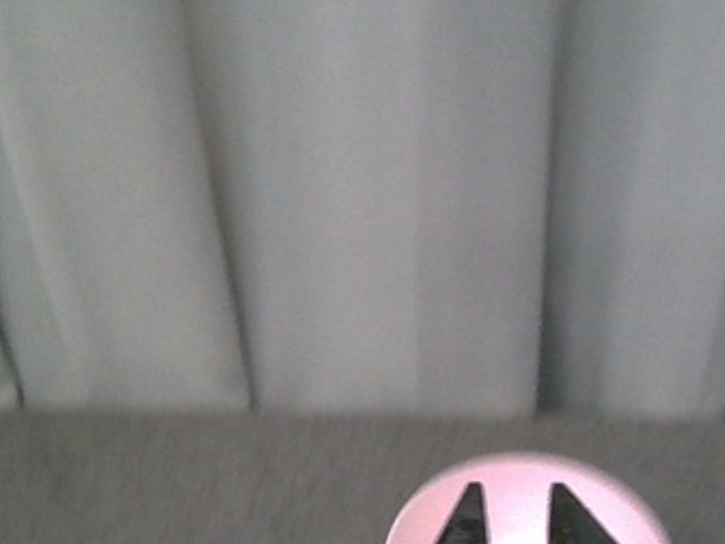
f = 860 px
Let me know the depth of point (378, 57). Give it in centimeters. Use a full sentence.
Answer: From the lens, point (378, 57) is about 39.0 centimeters away.
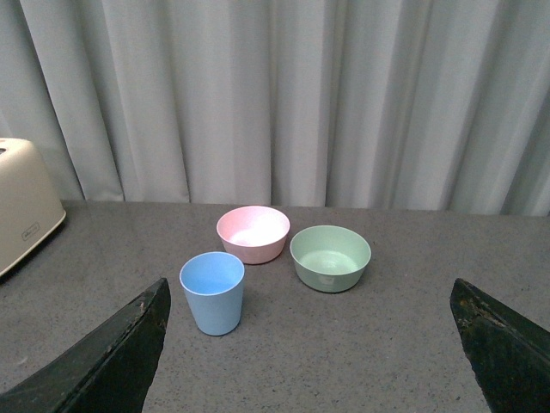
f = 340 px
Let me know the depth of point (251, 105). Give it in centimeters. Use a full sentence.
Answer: From the lens, point (251, 105) is about 59.4 centimeters away.
